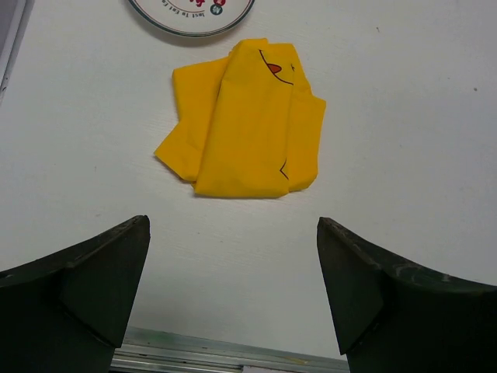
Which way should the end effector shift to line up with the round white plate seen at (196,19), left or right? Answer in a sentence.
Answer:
To line up with the round white plate, the gripper must shift left.
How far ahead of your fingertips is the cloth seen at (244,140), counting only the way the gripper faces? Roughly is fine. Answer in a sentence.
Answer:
The axial distance from the jaws to the cloth is 22 centimeters.
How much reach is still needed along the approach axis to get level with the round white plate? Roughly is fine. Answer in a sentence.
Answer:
For the fingertips to be even with the round white plate, the arm must advance 39 centimeters.
